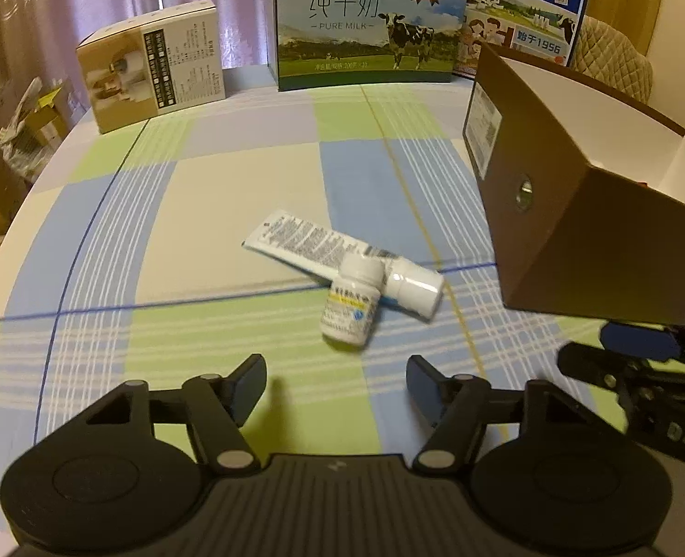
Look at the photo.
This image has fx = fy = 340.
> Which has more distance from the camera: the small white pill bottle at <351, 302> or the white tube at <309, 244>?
The white tube.
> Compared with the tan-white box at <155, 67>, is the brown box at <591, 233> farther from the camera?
No.
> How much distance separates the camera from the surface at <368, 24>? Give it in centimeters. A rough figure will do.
36 centimeters.
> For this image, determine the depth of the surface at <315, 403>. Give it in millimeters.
177 millimeters.
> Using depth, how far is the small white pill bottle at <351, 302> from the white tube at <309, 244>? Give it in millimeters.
72 millimeters.
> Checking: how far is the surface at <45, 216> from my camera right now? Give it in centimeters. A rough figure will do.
25 centimeters.
